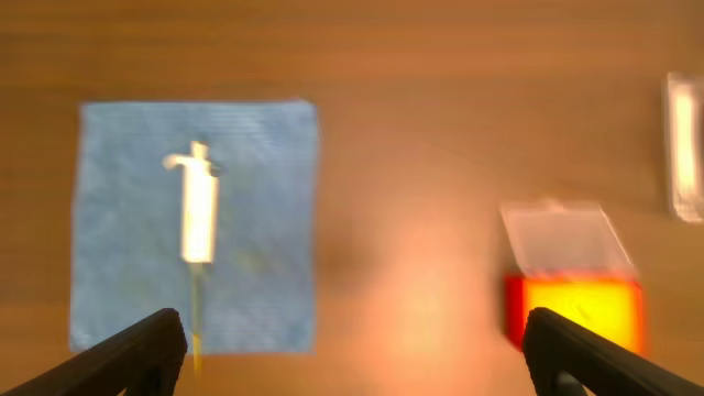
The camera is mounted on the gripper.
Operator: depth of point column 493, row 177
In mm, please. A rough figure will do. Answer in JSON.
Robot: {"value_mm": 447}
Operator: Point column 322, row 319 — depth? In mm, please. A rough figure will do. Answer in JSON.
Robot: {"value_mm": 430}
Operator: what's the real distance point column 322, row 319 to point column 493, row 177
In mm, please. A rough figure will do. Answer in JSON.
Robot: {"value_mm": 274}
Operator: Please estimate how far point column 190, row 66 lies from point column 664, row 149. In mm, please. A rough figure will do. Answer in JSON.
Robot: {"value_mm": 612}
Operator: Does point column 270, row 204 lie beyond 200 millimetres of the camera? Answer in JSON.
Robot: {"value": true}
